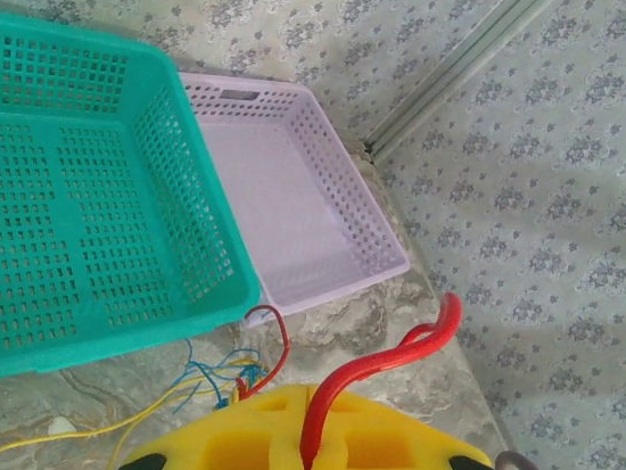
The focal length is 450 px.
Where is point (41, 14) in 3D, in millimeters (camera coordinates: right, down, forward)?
(-291, -237, 468)

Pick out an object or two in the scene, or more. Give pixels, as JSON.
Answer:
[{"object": "red cable", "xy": [386, 361]}]

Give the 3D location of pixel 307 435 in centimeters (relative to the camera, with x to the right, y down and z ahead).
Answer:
(-0.1, 3.0, 6.7)

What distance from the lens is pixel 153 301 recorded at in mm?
475

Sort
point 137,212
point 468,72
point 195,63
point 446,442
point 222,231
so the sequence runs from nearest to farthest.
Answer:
1. point 446,442
2. point 222,231
3. point 137,212
4. point 195,63
5. point 468,72

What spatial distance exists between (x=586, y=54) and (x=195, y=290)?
637 mm

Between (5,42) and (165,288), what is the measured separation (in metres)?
0.299

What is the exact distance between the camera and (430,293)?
0.767 metres

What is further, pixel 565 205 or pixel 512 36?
pixel 512 36

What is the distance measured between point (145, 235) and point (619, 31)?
2.242 ft

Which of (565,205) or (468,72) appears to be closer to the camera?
(565,205)

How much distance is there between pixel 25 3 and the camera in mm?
454

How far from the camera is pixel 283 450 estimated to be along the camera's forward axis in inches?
2.55

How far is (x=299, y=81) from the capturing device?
0.709 meters

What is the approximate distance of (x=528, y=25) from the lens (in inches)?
28.10

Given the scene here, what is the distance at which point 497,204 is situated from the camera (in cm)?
76.1

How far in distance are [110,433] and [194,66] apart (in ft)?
1.513

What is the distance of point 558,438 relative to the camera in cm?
69.1
